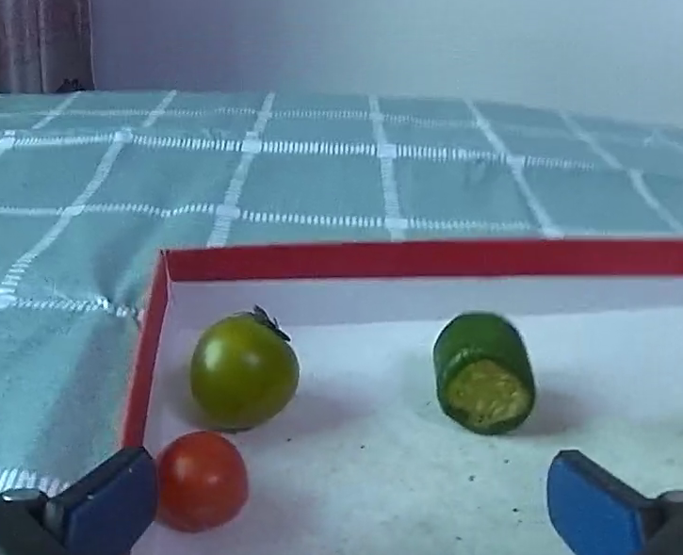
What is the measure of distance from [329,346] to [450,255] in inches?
2.44

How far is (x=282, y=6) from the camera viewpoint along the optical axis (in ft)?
3.71

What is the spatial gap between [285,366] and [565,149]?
384 mm

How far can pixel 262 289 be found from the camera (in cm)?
27.2

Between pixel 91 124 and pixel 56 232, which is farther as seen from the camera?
pixel 91 124

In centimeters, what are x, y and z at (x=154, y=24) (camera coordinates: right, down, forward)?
(-34.3, -46.5, 119.9)

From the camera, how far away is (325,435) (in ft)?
0.73

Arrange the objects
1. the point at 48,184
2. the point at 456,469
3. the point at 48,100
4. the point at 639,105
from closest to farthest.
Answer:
the point at 456,469 → the point at 48,184 → the point at 48,100 → the point at 639,105

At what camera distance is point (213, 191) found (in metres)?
0.40

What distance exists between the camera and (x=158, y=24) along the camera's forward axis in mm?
1198

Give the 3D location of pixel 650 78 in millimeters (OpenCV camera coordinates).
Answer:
(499, -324, 1028)

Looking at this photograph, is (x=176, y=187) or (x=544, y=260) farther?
(x=176, y=187)

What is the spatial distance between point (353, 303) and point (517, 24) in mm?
919

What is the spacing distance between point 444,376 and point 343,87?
1014 millimetres

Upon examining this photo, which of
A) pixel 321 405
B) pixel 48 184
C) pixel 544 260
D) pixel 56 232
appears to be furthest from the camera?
pixel 48 184

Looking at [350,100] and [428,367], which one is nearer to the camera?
[428,367]

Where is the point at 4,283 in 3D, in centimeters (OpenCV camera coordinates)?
(-15.5, 0.2, 29.6)

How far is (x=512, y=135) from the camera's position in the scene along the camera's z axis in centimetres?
54.3

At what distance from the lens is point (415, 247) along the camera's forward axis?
279mm

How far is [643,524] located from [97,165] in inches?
16.09

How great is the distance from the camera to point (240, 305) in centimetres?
27.1

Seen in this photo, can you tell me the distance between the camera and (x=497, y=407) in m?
0.22

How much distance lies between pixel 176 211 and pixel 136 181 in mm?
54
